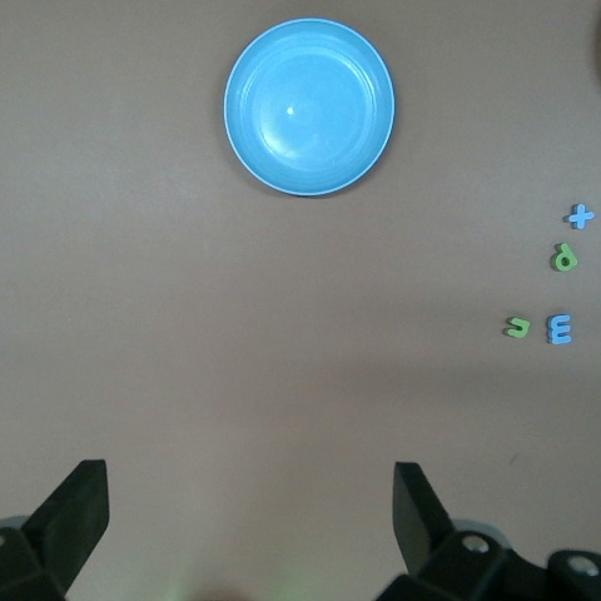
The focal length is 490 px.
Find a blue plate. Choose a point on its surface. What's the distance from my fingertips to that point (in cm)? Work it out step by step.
Where the fingertips would meet: at (250, 489), depth: about 16.4 cm
Blue plate: at (308, 99), depth: about 58.3 cm
Ahead = object depth - fingertip depth = 58.3 - 16.4 = 41.9 cm
Right of the fingertips: about 4.4 cm
Down from the fingertips: about -31.1 cm
Straight-line distance = sqrt(ahead^2 + right^2 + down^2) = sqrt(41.9^2 + 4.4^2 + (-31.1)^2) = 52.4 cm
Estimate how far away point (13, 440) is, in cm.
66.8
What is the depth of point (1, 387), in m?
0.657
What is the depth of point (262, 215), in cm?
61.1
